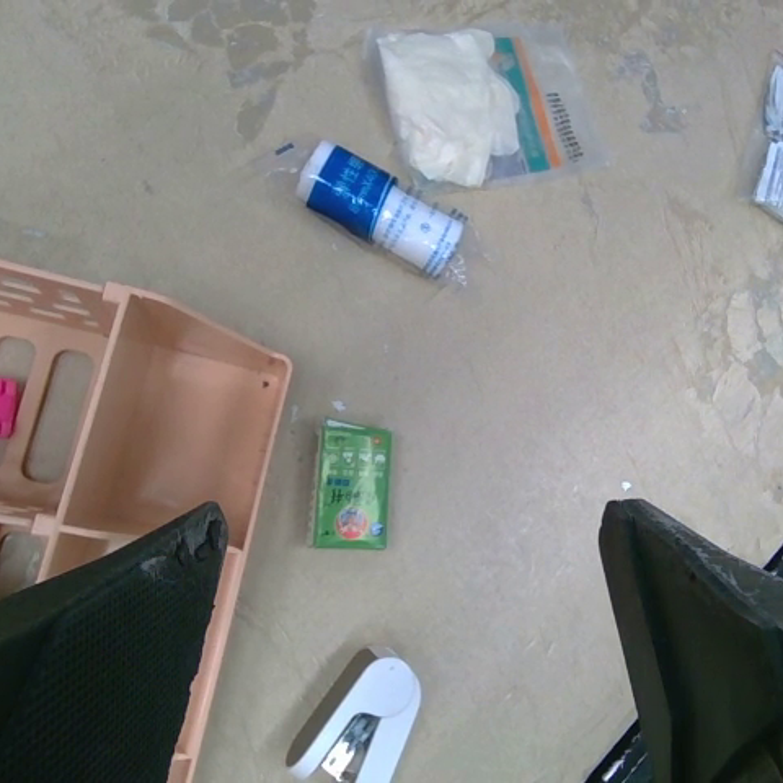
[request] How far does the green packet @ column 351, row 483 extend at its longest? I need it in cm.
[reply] About 5.8 centimeters, I think.
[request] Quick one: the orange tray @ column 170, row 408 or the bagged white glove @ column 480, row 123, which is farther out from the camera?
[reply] The bagged white glove sits farther back.
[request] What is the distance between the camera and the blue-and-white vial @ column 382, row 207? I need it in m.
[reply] 0.336 meters, roughly.
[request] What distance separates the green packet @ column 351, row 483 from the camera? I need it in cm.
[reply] Depth: 32.5 centimeters.
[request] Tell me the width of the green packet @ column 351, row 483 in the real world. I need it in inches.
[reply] I'd estimate 1.3 inches.
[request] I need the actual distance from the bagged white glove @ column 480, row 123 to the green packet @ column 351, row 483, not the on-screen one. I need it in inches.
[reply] ~8.1 inches
